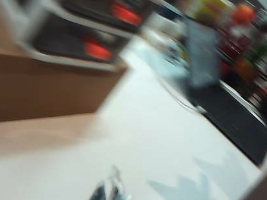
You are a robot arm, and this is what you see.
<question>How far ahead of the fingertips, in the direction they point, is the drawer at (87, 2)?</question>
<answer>21.5 cm</answer>
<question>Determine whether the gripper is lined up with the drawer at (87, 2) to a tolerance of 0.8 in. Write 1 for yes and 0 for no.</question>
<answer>0</answer>
